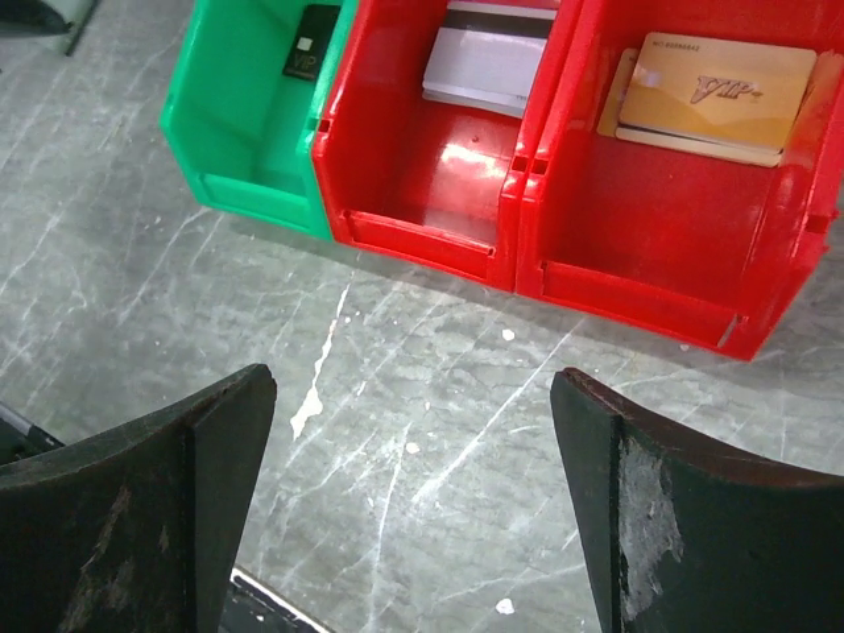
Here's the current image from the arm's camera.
forward distance from the gripper tips along the gripper's axis to the tan card near 719,91 (cm) ... 19
lateral gap from the gripper to the tan card near 719,91 (cm; use signs: + is right) ... +16
